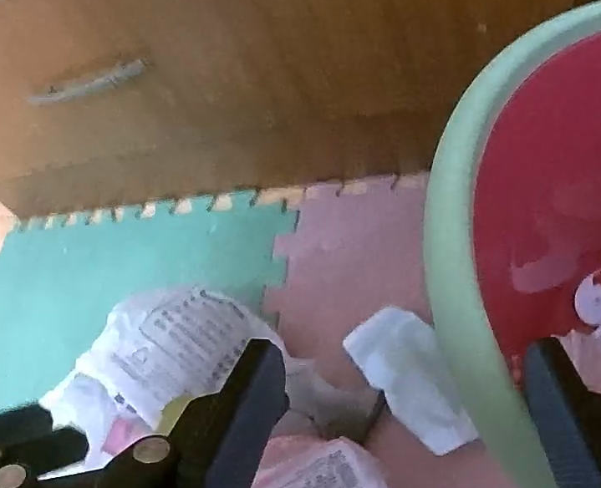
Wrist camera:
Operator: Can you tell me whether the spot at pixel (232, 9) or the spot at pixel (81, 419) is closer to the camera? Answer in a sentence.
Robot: The spot at pixel (232, 9) is closer to the camera.
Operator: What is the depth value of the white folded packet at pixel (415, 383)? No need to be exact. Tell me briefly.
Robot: Depth: 36 centimeters.
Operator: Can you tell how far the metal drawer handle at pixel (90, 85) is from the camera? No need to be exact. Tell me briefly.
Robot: Approximately 40 centimeters.
